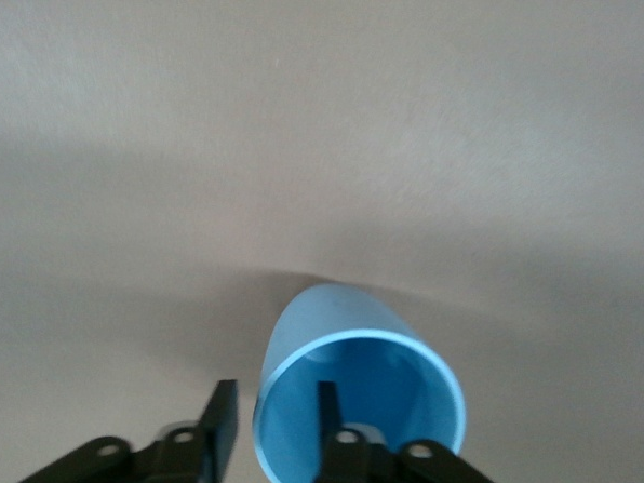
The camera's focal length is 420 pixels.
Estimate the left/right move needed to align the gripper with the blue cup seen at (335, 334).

Right by 2.1 cm

